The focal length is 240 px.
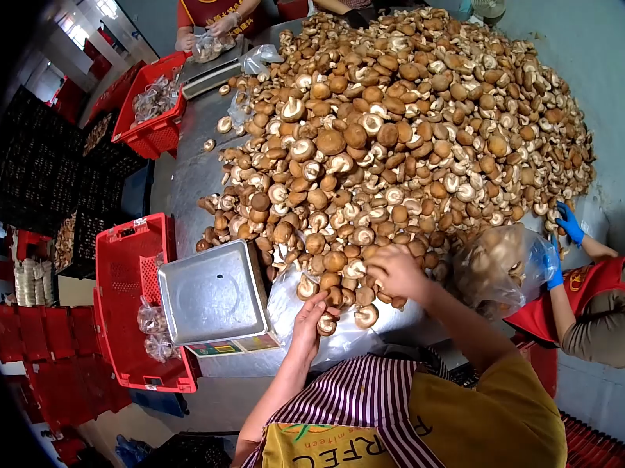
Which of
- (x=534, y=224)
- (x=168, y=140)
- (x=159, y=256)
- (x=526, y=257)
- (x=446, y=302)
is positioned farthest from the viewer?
(x=168, y=140)

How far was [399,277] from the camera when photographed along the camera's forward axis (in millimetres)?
442

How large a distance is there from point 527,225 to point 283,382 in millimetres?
858

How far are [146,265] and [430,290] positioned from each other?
1.23 metres

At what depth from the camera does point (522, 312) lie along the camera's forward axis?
53.9 centimetres

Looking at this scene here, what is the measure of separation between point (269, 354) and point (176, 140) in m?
1.10

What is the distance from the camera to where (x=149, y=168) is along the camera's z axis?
184.7 centimetres

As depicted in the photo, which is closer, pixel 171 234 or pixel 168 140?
pixel 171 234

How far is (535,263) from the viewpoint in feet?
1.34

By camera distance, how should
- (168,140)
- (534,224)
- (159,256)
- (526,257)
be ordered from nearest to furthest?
(526,257) → (534,224) → (159,256) → (168,140)

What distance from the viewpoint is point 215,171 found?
2.573 ft

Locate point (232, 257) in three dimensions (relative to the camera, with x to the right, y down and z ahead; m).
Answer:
(-0.209, 0.059, 0.599)

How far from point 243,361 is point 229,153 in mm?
661

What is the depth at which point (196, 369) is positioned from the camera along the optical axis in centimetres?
65.2

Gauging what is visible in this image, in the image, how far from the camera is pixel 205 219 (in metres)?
0.75

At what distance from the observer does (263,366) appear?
63.2 cm

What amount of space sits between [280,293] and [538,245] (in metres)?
0.68

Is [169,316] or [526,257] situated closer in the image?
[526,257]

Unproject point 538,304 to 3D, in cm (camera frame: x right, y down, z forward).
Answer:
(71.4, 23.2, 48.5)

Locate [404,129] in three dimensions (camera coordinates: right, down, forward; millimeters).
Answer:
(207, -244, 490)

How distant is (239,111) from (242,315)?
2.214 feet

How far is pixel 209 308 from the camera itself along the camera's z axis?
1.943 ft
